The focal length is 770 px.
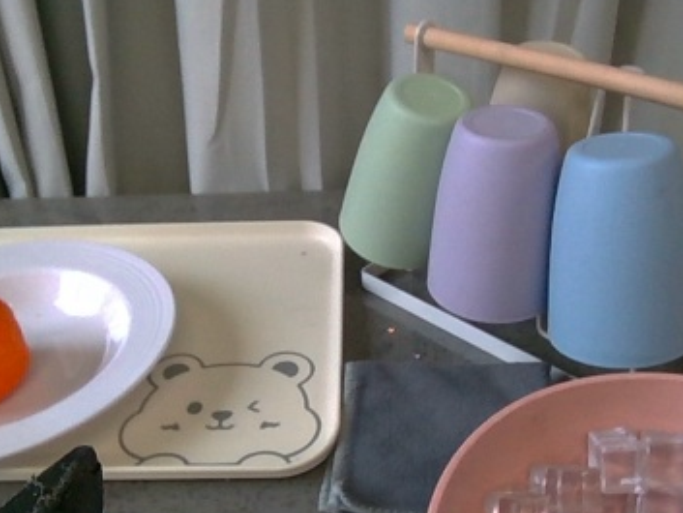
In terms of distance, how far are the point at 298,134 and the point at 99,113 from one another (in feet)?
0.552

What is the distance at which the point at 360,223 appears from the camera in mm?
485

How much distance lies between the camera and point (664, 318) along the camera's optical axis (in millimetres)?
374

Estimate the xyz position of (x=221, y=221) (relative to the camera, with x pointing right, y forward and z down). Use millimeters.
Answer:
(-100, 654, -29)

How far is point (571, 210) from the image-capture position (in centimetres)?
37.8

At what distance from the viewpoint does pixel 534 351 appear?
0.474 m

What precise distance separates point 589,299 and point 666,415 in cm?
7.8

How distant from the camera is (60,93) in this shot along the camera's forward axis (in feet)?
2.189

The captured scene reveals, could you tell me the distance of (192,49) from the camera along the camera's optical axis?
61.8 centimetres

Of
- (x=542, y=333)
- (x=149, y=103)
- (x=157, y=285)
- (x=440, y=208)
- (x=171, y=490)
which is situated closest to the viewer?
(x=171, y=490)

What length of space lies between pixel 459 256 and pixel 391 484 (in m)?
0.127

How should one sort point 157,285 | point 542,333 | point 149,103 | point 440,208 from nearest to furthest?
point 440,208 < point 542,333 < point 157,285 < point 149,103

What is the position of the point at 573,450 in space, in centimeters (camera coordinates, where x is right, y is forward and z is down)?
(10.0, 32.5, 8.3)

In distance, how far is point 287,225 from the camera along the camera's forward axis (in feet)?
2.042

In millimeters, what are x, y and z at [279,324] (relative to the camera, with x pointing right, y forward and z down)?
(-41, 520, 46)

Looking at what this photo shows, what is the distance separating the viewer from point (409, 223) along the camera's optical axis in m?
0.463

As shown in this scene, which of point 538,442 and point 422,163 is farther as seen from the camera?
point 422,163

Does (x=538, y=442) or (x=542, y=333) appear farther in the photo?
(x=542, y=333)

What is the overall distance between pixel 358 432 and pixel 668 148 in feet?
0.696

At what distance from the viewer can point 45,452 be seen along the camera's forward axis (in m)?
0.413

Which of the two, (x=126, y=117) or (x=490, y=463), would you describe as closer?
(x=490, y=463)

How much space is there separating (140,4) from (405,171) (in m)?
0.307

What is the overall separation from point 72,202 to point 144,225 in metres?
0.109
